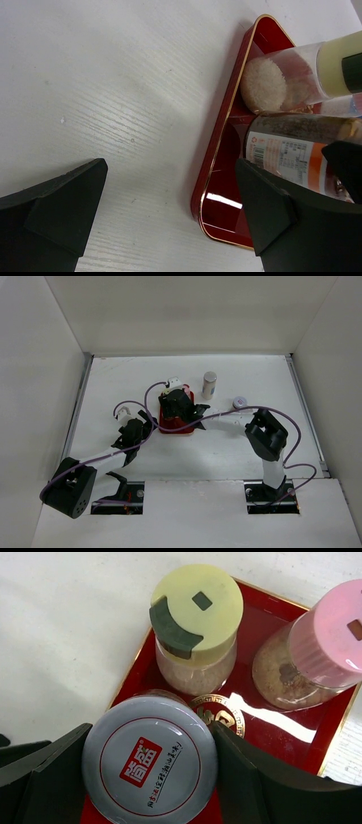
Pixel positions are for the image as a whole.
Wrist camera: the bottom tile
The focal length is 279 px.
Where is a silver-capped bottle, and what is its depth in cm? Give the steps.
Location: (149, 775)
Edges: (101, 717), (198, 814)
Size in pixels = sqrt((198 - 101)**2 + (814 - 717)**2) = 137 px
Physical size ~ 5.9 cm
Distance = focal length * physical size / size in pixels = 279 * 5.9 / 137 = 12.0 cm
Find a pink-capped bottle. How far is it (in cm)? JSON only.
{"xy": [340, 637], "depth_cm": 12.8}
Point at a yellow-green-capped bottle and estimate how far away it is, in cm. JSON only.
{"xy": [196, 611], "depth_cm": 13.7}
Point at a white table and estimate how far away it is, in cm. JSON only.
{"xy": [40, 611], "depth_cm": 27.0}
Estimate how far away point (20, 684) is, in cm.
26.1
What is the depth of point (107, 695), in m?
0.250
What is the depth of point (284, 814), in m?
0.058
